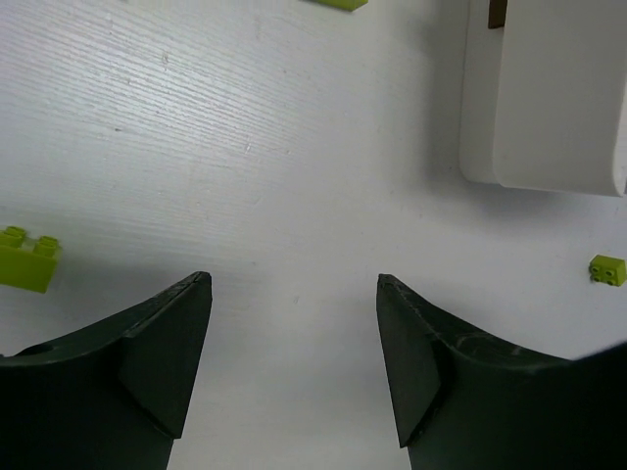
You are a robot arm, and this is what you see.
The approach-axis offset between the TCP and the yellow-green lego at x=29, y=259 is 3.0 centimeters.
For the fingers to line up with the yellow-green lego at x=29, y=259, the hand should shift 13.4 centimeters to the left.
